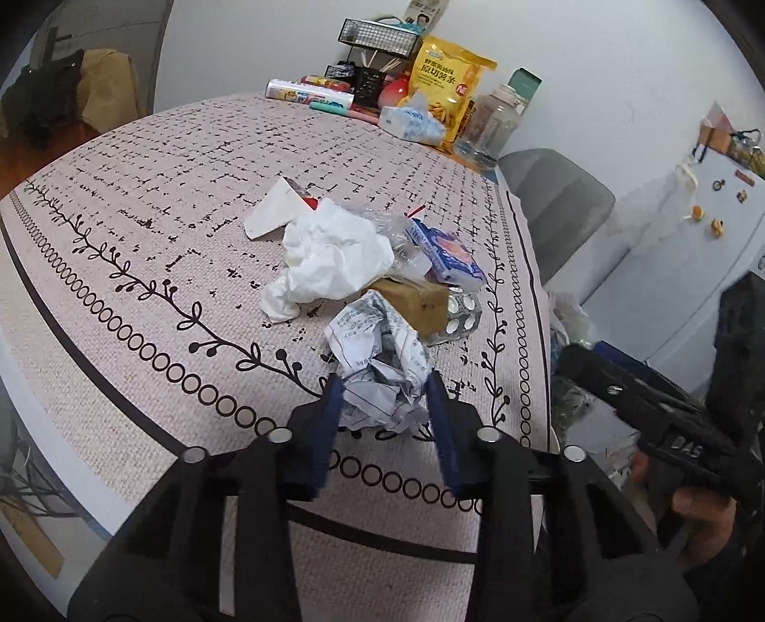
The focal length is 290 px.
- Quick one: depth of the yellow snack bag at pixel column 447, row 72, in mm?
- Estimated at 580 millimeters.
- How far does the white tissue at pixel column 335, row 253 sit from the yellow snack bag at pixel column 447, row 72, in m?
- Close to 0.761 meters.
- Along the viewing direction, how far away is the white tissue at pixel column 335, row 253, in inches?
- The white tissue at pixel column 335, row 253 sits about 5.7 inches away.
